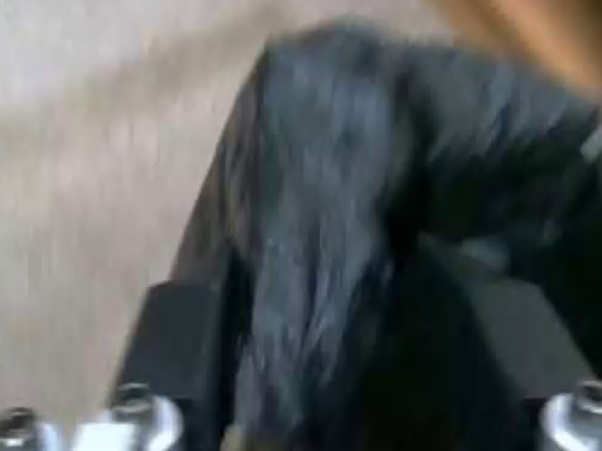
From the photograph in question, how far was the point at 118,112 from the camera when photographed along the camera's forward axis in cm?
50.0

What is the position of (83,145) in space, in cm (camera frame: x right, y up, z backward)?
(-17.5, 4.8, -47.1)

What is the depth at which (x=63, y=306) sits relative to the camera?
0.405 m

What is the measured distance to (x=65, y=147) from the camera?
464mm

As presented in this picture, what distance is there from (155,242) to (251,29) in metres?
0.234

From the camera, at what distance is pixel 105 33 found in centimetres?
53.4

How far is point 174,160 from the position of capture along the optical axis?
50.2 centimetres

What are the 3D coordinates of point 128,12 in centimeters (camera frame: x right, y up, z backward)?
(-16.2, 14.9, -55.8)

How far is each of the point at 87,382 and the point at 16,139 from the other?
0.163m

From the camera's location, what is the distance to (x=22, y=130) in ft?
1.496

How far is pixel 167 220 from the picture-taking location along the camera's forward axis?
1.542ft

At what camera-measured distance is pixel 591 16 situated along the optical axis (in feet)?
2.513

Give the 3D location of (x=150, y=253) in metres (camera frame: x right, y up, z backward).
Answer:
(-0.116, -0.017, -0.451)

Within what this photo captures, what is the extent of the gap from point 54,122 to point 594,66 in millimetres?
595

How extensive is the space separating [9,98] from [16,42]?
48mm

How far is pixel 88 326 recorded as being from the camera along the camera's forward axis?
1.335 feet
